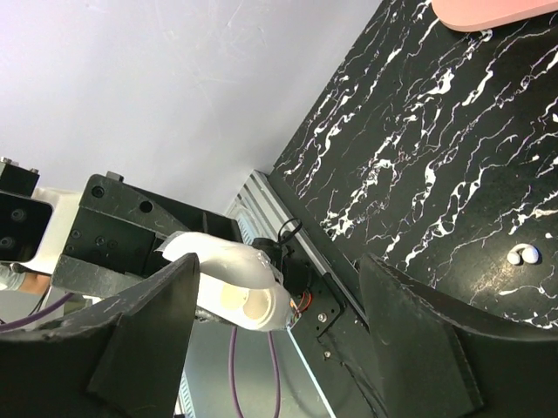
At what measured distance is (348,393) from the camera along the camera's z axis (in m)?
0.48

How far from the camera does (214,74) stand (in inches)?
24.92

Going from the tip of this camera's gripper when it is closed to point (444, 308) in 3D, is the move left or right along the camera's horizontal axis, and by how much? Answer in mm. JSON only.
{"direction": "right", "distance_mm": 41}

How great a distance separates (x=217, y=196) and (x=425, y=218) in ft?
1.61

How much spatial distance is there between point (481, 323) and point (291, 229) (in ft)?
1.92

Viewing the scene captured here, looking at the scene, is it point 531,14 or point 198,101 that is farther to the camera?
point 198,101

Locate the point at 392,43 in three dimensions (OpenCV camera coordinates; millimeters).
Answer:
(190, -290, 582)

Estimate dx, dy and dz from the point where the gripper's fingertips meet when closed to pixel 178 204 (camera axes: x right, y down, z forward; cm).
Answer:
(-7.4, -2.6, 9.8)

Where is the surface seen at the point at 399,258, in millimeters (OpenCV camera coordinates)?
(163, 63, 475)

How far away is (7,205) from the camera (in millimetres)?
203

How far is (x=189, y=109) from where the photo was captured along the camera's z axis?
25.81 inches

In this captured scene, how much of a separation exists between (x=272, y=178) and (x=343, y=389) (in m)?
0.44

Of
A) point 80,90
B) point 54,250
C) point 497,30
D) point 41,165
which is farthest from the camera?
point 41,165

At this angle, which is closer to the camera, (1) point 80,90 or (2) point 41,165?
(1) point 80,90

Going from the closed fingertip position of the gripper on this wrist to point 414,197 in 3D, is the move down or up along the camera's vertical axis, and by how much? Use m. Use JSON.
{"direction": "up", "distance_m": 0.041}

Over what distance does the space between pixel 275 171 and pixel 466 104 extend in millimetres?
399

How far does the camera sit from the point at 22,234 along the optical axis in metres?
0.21

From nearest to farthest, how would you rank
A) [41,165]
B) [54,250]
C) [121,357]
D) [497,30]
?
[121,357] → [54,250] → [497,30] → [41,165]

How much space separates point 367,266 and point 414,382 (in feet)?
0.17

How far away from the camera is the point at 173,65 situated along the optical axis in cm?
59.7

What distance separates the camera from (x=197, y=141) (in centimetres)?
70.3

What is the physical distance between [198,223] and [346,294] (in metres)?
0.35

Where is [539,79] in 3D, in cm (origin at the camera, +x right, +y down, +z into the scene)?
(30.4, -15.8, 39.9)

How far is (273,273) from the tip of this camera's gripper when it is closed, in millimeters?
18

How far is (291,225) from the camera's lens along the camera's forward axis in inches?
25.98

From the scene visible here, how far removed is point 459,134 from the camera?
456mm

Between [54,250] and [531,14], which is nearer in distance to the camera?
[54,250]
